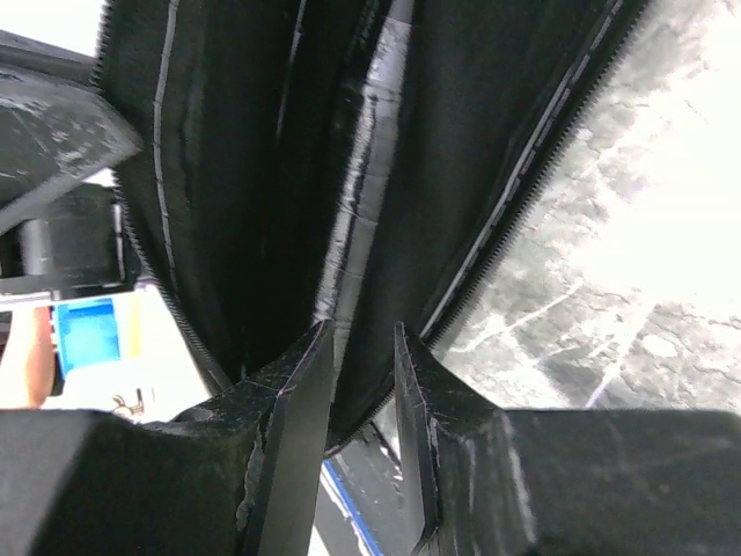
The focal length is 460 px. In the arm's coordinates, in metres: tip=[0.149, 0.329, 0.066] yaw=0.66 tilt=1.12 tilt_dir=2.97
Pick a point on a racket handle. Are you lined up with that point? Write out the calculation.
Racket handle: pixel (365, 151)
Where the gripper would land if lowered straight down: (477, 311)
Offset right in the picture ≈ -0.028 m
Offset up in the picture ≈ 0.062 m
Picture right, in the arm's axes = (cos(yaw), sin(yaw)) = (cos(0.66), sin(0.66)) = (0.790, 0.613)
Picture up, in the arm's axes = (-sin(yaw), cos(yaw)) = (-0.613, 0.790)
Move = offset right × picture right + offset up × picture up = -0.028 × (0.790, 0.613) + 0.062 × (-0.613, 0.790) = (-0.060, 0.032) m
New position = tip + move = (0.149, 0.329) + (-0.060, 0.032) = (0.089, 0.361) m
Length of the move = √((-0.060)² + 0.032²) = 0.068 m
Lined up (within 0.02 m)? 0.068 ≥ 0.02, so no
